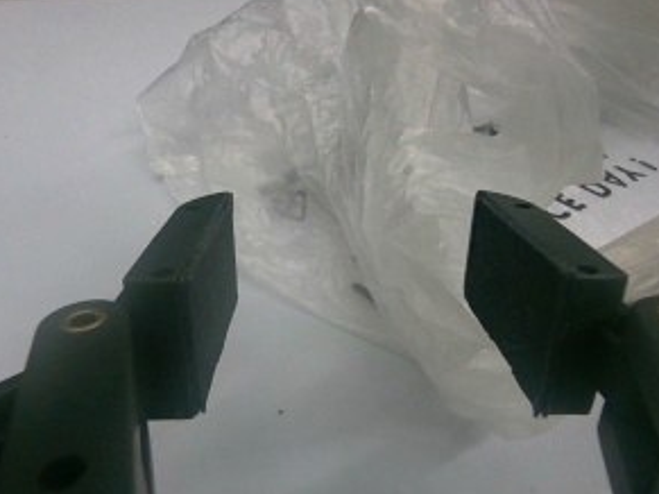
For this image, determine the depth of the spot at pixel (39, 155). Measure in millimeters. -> It's about 223 millimeters away.
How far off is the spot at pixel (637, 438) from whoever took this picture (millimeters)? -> Around 66 millimeters.
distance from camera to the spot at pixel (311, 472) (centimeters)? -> 13.9 centimeters or so.
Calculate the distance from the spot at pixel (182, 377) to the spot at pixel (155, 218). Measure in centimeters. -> Somewhere around 13.7 centimeters.
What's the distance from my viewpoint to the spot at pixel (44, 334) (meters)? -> Estimated at 0.070 meters.
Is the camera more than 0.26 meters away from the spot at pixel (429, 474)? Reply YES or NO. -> NO
